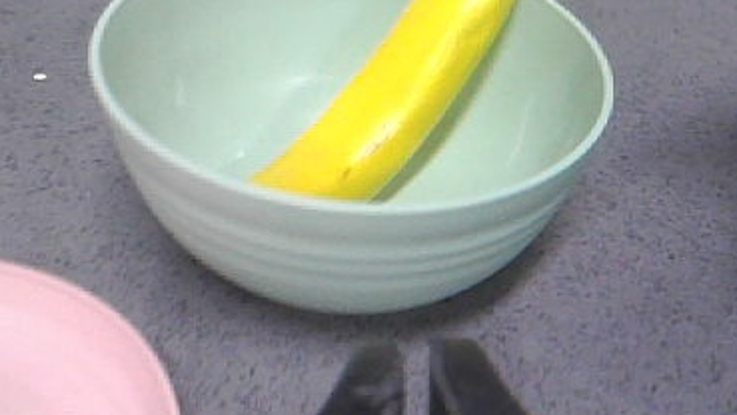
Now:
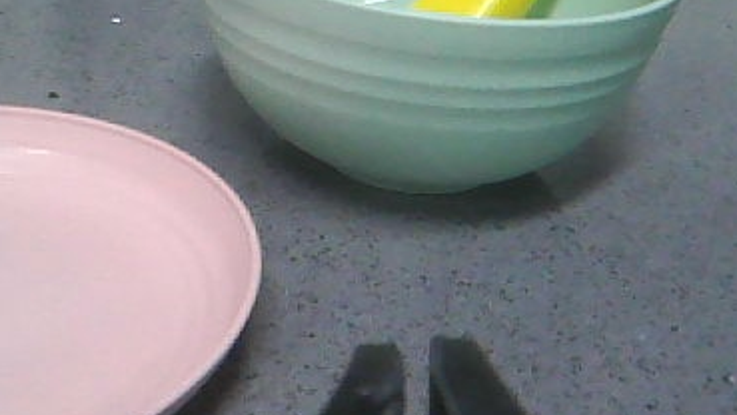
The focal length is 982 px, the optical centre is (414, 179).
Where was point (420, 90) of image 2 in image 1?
[338, 274]
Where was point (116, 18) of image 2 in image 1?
[40, 74]
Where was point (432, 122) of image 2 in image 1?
[353, 296]
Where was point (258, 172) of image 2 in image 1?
[189, 288]
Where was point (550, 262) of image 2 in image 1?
hidden
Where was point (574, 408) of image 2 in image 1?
out of view
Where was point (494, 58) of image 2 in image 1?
[411, 248]
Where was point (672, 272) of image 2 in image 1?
[596, 385]
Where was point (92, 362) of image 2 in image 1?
out of view
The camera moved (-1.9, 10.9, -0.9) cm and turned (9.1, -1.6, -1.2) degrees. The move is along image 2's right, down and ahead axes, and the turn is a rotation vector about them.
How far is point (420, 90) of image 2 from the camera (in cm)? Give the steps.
Same point in image 1: (338, 274)
Lens distortion: small
Corrected for the turn = (338, 274) rotated by (-9.1, 1.6, 1.2) degrees = (360, 434)
Parallax in y = 434 - 90 = 344 px
Pixels from centre = 434 - 179 = 255 px
Depth = (focal length × move down - pixels from centre × move ahead) / parallax = (982 × 10.9 - 255 × (-0.9)) / 344 = (10703.8 - (-229.5)) / 344 = 10933.3 / 344 = 31.8 cm
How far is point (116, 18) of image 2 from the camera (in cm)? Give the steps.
Same point in image 1: (40, 74)
Lens distortion: small
Corrected for the turn = (40, 74) rotated by (-9.1, 1.6, 1.2) degrees = (73, 223)
Parallax in y = 223 - 18 = 205 px
Pixels from centre = 223 - 179 = 44 px
Depth = (focal length × move down - pixels from centre × move ahead) / parallax = (982 × 10.9 - 44 × (-0.9)) / 205 = (10703.8 - (-39.6)) / 205 = 10743.4 / 205 = 52.4 cm
